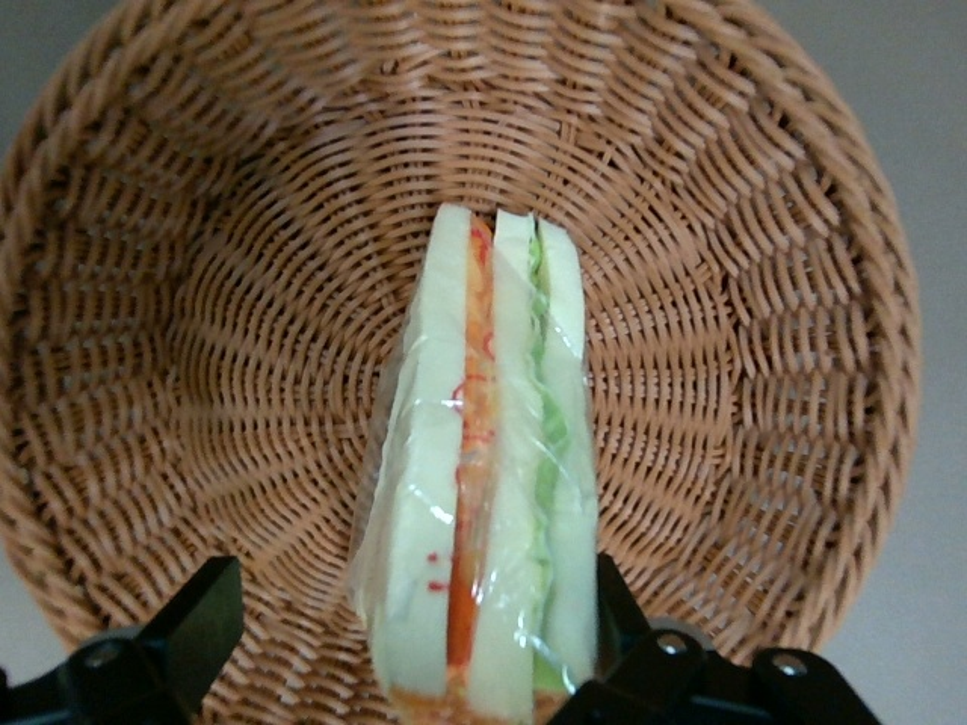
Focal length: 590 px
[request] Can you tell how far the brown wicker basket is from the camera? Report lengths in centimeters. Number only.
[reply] 20.9
